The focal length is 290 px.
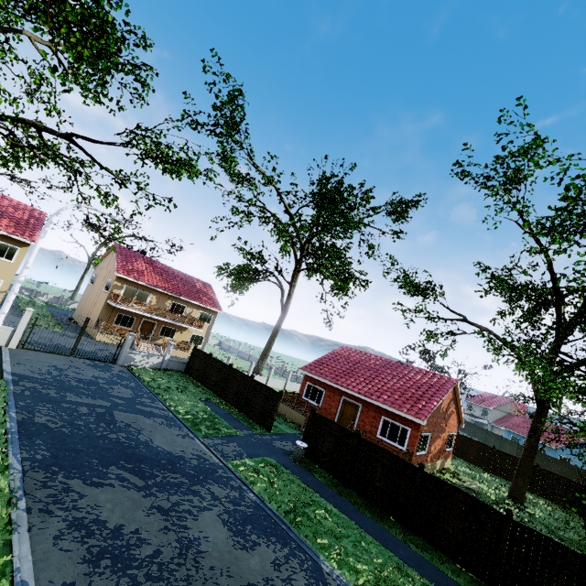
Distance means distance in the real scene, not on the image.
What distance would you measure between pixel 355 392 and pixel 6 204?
113ft

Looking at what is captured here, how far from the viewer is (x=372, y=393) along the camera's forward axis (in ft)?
69.2

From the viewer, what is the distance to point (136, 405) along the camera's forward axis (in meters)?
15.7

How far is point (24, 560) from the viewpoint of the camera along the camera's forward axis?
5891mm

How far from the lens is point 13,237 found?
24250 mm

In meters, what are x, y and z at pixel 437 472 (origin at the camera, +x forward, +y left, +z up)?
(22.06, -10.86, -13.48)

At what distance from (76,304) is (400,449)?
47576 mm

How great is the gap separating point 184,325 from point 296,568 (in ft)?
92.8

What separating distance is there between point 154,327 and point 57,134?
24373 mm

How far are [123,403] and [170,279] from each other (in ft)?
76.0

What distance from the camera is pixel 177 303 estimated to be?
35.4 meters

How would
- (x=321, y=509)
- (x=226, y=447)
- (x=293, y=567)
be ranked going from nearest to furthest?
1. (x=293, y=567)
2. (x=321, y=509)
3. (x=226, y=447)

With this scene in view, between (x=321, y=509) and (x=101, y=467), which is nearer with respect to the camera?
(x=101, y=467)

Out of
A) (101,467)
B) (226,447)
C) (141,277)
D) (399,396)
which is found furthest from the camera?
(141,277)

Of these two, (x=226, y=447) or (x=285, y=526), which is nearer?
(x=285, y=526)

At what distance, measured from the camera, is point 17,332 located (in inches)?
707

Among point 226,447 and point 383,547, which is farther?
point 226,447

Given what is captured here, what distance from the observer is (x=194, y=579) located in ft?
22.1

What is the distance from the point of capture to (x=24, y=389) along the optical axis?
1309 cm

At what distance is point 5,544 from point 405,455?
17744 millimetres

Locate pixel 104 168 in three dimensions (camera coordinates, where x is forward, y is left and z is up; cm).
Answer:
(1386, 890, 591)

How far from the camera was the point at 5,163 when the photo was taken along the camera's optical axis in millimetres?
16969

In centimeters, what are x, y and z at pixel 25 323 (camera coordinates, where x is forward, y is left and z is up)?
(1814, 1658, -190)
